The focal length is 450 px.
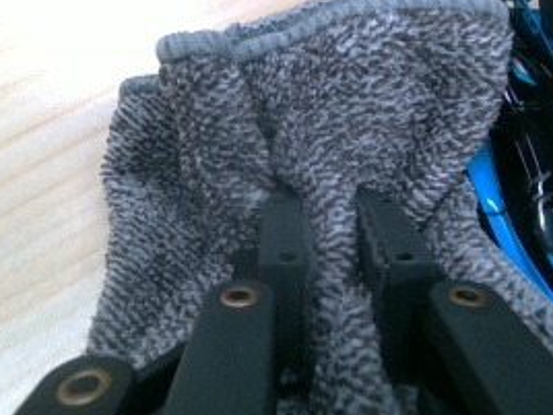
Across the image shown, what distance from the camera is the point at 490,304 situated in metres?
0.067

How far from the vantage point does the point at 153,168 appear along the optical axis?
10.2cm

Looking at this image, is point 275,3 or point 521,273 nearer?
point 521,273

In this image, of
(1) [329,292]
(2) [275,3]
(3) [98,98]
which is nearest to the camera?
(1) [329,292]

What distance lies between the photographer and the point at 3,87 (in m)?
0.135

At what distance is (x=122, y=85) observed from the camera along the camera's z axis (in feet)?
0.334

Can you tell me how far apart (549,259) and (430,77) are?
0.052m

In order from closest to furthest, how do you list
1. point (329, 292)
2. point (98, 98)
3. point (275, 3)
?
point (329, 292) → point (98, 98) → point (275, 3)

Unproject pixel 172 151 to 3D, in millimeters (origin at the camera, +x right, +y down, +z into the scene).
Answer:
(-23, -12, 101)

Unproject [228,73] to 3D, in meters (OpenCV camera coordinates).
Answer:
(-0.009, -0.026, 0.088)

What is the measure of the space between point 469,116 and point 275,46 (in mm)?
42

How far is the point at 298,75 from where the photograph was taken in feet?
0.293

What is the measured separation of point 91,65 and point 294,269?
11.0 cm

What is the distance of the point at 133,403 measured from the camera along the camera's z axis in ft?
0.190

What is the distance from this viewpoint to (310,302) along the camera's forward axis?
0.080 meters

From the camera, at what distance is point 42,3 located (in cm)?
15.4

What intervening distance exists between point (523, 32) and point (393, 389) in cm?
11.6

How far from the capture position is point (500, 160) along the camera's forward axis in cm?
11.2

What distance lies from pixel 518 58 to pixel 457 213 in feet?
0.207

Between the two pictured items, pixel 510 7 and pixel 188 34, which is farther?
pixel 510 7

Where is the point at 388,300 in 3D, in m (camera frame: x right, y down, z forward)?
(0.018, 0.015, 0.073)

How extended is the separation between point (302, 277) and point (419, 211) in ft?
0.116

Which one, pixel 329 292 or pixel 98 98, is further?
pixel 98 98
